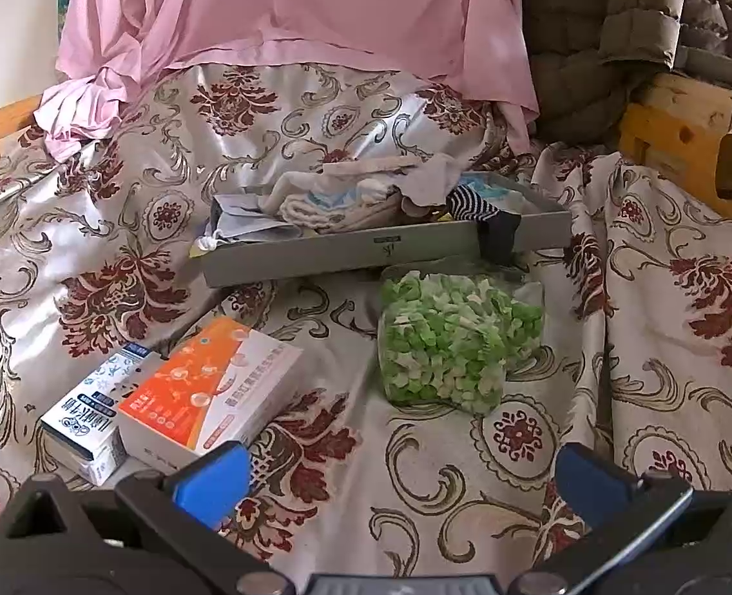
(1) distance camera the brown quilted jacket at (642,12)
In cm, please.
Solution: 54
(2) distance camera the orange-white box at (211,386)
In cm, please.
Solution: 30
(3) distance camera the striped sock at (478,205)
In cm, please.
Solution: 44
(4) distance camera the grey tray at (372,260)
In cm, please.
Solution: 43
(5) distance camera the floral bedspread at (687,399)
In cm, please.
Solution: 28
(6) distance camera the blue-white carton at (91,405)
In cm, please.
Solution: 29
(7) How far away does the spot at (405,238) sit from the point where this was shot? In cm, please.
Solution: 42
